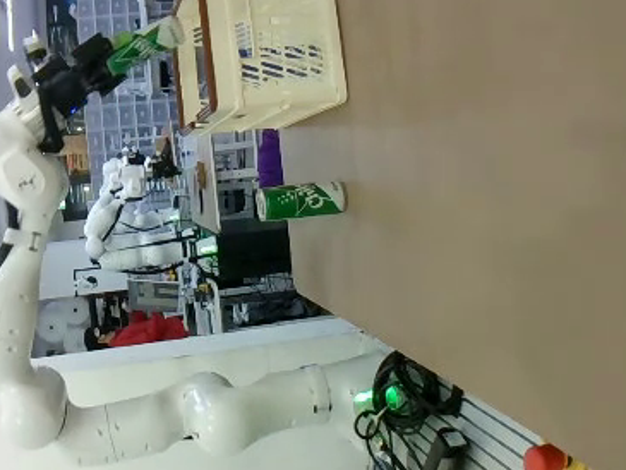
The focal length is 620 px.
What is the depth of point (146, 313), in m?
4.604
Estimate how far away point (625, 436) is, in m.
0.413
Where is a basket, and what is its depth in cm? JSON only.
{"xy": [264, 35], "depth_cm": 82.9}
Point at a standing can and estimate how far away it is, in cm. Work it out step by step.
Position in the image: (302, 199)
Endpoints: (256, 206), (344, 196)
Size in pixels = sqrt((344 - 256)^2 + (206 - 196)^2) = 89 px
Physical size: about 13.9 cm
Depth = focal length * physical size / size in pixels = 620 * 13.9 / 89 = 96.8 cm
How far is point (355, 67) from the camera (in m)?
0.830
